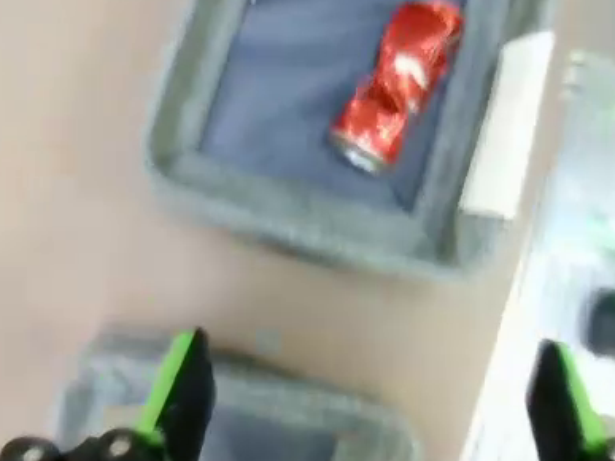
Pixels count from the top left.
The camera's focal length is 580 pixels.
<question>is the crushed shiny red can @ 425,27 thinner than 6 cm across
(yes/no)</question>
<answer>yes</answer>
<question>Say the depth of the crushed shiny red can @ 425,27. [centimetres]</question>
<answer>38.1 cm</answer>
